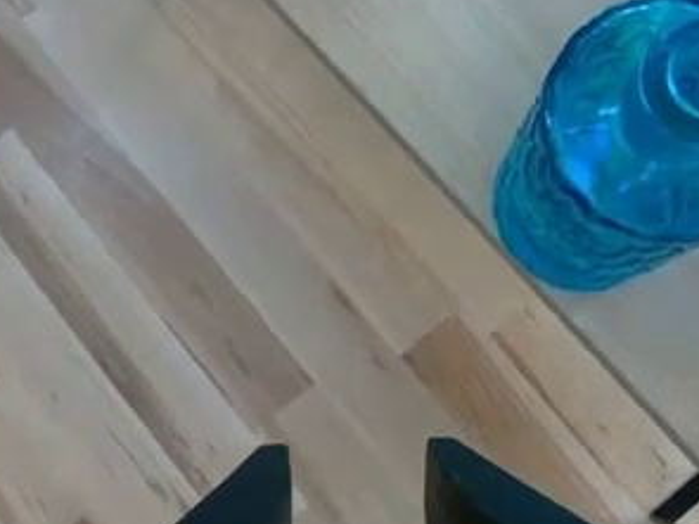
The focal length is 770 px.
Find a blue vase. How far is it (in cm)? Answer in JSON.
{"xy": [657, 148], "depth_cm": 17.1}
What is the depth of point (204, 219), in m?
0.436
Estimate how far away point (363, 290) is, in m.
0.423
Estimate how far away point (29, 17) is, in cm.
45.8
